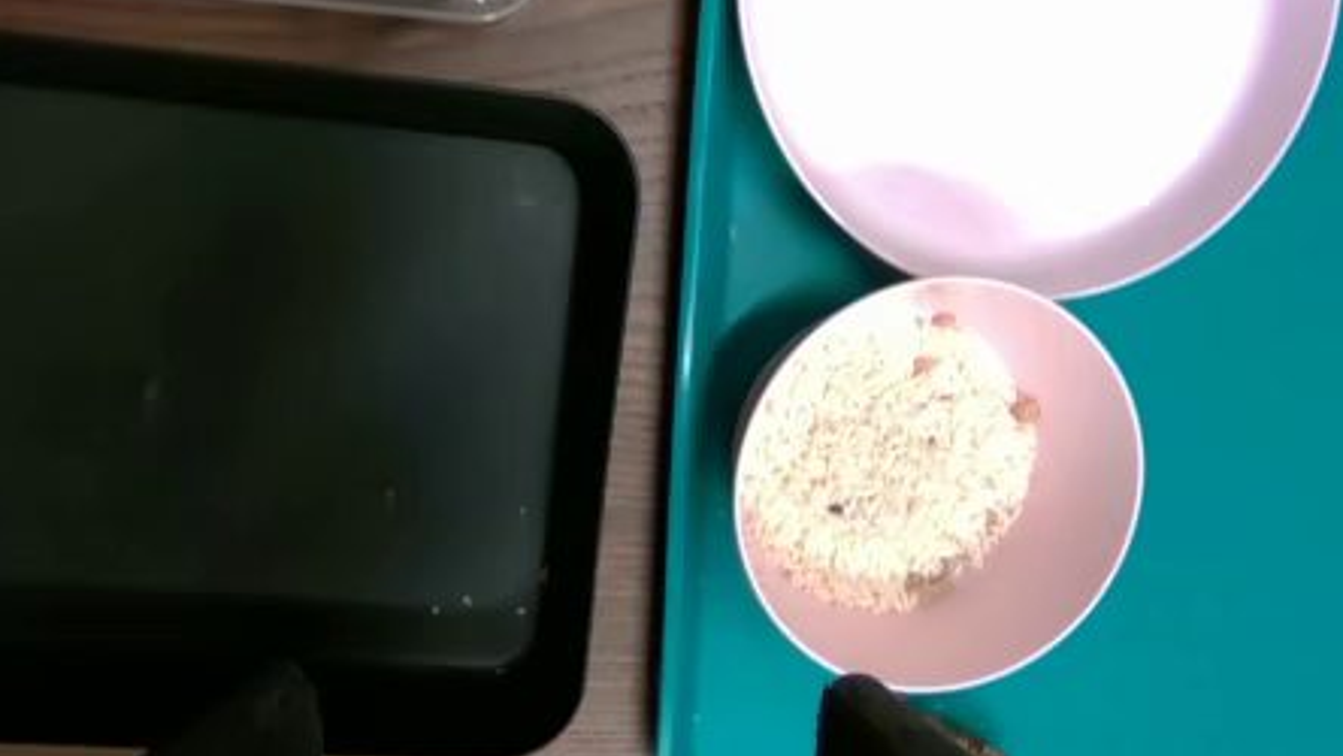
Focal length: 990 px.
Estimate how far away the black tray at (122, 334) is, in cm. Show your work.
Actual span ≈ 20.0 cm
Edges: (95, 741), (120, 49)
Span in pixels = √((120 − 95)² + (741 − 49)²) = 692 px
Distance = focal length × actual span ÷ span in pixels = 990 × 20.0 ÷ 692 = 28.6 cm
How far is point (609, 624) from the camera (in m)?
0.321
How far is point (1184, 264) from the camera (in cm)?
32.4
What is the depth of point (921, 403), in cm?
30.4
